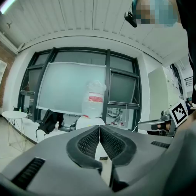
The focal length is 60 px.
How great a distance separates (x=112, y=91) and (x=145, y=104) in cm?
86.3

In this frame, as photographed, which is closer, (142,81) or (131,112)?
(142,81)

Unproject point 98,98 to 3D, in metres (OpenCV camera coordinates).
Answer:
(0.002, 0.011, 0.663)

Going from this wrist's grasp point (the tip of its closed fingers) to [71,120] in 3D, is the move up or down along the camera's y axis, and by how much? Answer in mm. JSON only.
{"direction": "down", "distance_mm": 493}

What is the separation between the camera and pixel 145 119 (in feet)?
3.455

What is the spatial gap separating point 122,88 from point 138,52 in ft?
4.273

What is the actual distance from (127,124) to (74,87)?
178.8cm

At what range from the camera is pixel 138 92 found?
1.337 meters

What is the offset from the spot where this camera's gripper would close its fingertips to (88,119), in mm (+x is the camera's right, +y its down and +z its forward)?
(-124, 198, 542)

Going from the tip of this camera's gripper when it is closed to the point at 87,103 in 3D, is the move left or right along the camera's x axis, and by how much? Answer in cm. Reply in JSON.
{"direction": "left", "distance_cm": 13.3}

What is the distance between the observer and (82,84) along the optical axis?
1311 mm

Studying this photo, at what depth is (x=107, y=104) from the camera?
123.3cm

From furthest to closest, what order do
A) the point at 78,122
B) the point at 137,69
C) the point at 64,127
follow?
the point at 137,69, the point at 64,127, the point at 78,122

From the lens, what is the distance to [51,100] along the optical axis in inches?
47.59

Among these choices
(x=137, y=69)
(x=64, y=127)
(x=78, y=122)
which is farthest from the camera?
(x=137, y=69)

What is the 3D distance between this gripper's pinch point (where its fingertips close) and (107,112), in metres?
1.347

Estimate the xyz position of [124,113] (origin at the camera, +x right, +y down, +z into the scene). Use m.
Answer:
(0.766, 0.443, 1.529)

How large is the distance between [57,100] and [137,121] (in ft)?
6.822

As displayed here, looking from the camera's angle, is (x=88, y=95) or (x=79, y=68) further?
(x=79, y=68)

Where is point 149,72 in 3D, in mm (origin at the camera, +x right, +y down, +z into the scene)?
(1312, -664, 1120)

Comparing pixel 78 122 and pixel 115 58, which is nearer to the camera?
pixel 78 122

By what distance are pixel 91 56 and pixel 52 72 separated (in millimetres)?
1219

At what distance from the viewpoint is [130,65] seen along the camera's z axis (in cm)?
155.5

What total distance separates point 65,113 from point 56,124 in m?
0.317

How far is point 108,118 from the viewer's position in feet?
4.700

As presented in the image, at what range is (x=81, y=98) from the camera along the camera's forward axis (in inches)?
50.36

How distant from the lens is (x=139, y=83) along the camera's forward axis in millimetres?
1354
